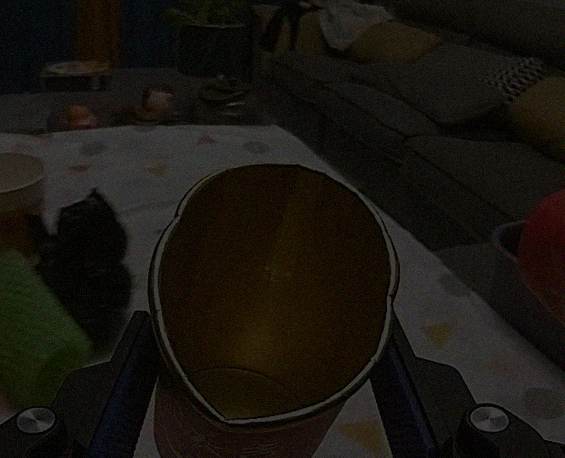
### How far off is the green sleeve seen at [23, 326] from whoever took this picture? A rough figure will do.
10 in

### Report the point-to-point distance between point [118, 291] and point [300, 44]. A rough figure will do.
105 in

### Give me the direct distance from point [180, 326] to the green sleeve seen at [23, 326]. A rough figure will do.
6 in

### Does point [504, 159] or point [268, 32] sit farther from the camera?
point [268, 32]

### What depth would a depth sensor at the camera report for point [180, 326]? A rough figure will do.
5 in

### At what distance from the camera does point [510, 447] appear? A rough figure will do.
3 in

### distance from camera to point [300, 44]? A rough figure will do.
109 in

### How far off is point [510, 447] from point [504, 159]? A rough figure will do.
64 in

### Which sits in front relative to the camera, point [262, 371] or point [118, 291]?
point [262, 371]

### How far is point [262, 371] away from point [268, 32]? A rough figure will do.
110 in

